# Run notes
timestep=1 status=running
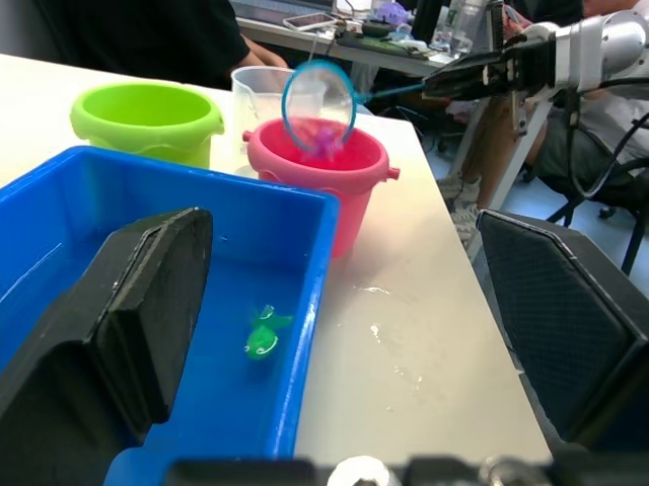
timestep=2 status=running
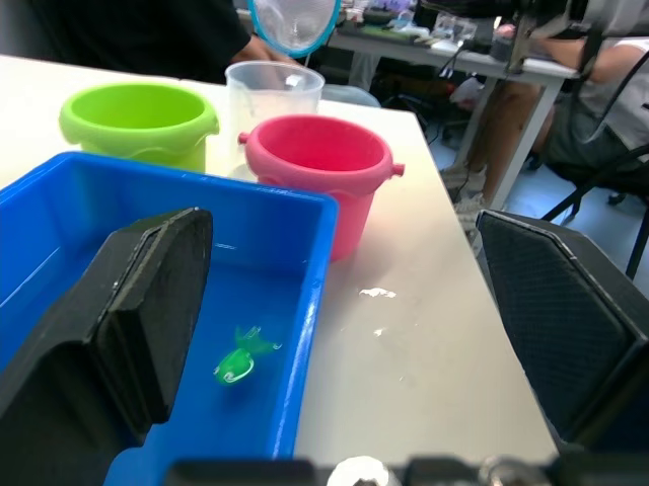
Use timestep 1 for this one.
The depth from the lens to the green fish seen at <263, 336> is 9.7 inches.
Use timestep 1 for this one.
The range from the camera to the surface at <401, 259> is 14.7 inches.
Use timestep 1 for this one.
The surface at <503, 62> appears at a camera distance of 14.3 inches.
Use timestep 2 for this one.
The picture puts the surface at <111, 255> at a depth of 2.6 inches.
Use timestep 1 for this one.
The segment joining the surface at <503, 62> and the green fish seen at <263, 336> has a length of 12.7 inches.
